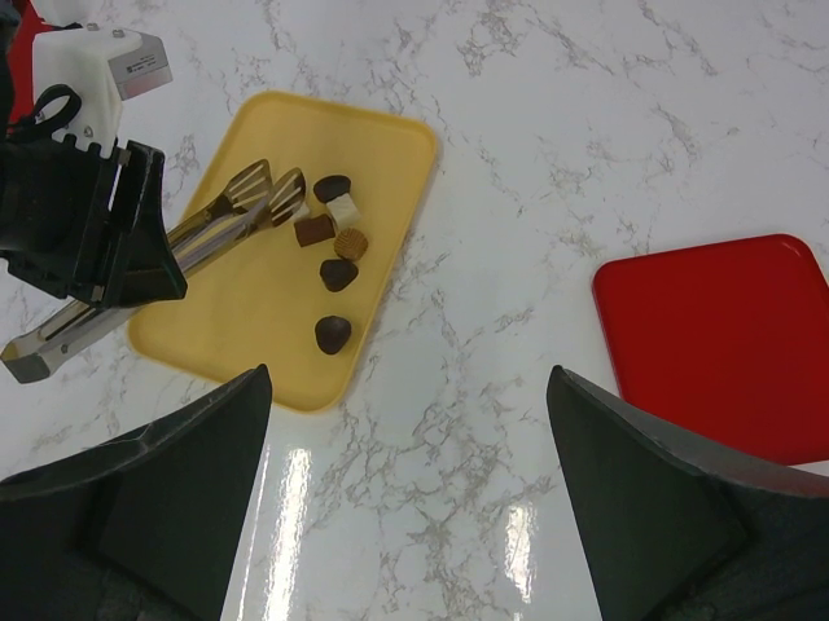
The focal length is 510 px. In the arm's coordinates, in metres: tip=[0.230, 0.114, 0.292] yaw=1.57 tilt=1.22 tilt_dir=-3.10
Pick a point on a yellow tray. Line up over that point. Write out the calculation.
Yellow tray: pixel (246, 304)
Spot straight below the gripper: (450, 456)
Offset right in the picture ≈ -0.184 m
Offset up in the picture ≈ 0.139 m
Picture right, in the arm's axes = (cos(yaw), sin(yaw)) = (cos(1.57), sin(1.57)) = (0.001, 1.000)
Picture up, in the arm's axes = (-sin(yaw), cos(yaw)) = (-1.000, 0.001)
Move = offset right × picture right + offset up × picture up = -0.184 × (0.001, 1.000) + 0.139 × (-1.000, 0.001) = (-0.139, -0.184) m
Goal = tip + move = (0.230, 0.114) + (-0.139, -0.184) = (0.091, -0.070) m
Distance to move = √((-0.139)² + (-0.184)²) = 0.231 m
Lined up before moving (within 0.02 m)? 0.231 ≥ 0.02, so no
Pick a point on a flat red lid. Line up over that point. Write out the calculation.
Flat red lid: pixel (719, 343)
Spot straight below the gripper: (450, 456)
Offset right in the picture ≈ 0.223 m
Offset up in the picture ≈ 0.083 m
Picture right, in the arm's axes = (cos(yaw), sin(yaw)) = (cos(1.57), sin(1.57)) = (0.001, 1.000)
Picture up, in the arm's axes = (-sin(yaw), cos(yaw)) = (-1.000, 0.001)
Move = offset right × picture right + offset up × picture up = 0.223 × (0.001, 1.000) + 0.083 × (-1.000, 0.001) = (-0.083, 0.223) m
Goal = tip + move = (0.230, 0.114) + (-0.083, 0.223) = (0.147, 0.337) m
Distance to move = √((-0.083)² + 0.223²) = 0.238 m
Lined up before moving (within 0.02 m)? 0.238 ≥ 0.02, so no
